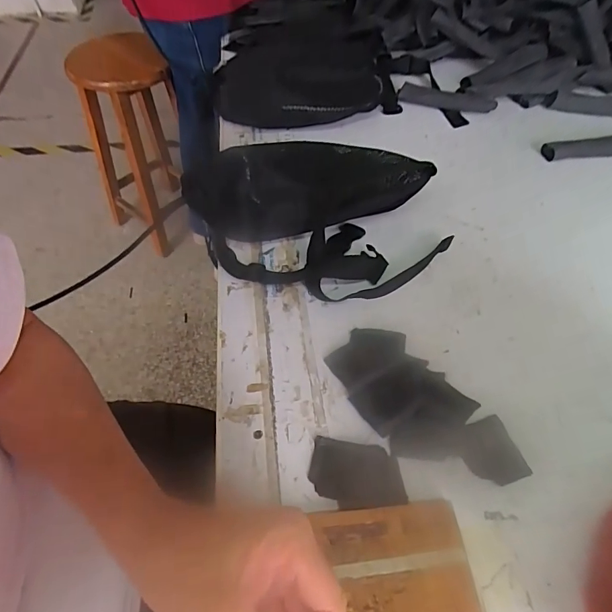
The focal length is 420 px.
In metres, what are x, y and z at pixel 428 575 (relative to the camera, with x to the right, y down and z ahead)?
(0.088, 0.194, 0.310)

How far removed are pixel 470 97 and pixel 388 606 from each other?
0.705 meters

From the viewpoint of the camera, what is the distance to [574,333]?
0.450 meters

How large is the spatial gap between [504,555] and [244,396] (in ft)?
0.801

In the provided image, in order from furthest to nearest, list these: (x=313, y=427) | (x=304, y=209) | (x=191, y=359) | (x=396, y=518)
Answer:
(x=191, y=359)
(x=304, y=209)
(x=313, y=427)
(x=396, y=518)

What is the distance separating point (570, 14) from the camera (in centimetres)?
71.7

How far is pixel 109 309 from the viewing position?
1421 millimetres

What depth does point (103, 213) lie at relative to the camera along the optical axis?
1.693 metres

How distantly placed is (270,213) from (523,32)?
0.632 meters

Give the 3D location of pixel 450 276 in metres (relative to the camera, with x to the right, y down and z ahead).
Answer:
(0.166, -0.034, 0.488)

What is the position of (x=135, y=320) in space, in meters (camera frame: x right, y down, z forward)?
(-0.572, 0.048, 1.406)

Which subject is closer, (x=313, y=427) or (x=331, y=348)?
(x=313, y=427)

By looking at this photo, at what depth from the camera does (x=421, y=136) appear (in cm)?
67.5

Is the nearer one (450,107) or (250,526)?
(250,526)

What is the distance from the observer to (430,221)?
521mm

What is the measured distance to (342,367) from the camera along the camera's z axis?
1.358 feet

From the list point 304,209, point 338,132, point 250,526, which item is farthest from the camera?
point 338,132

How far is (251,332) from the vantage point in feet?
1.432

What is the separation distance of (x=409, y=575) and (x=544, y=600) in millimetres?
100

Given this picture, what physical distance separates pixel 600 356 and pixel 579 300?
65mm

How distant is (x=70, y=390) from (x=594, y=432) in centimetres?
43.9

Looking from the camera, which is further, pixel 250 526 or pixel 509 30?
pixel 509 30

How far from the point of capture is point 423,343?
432 mm
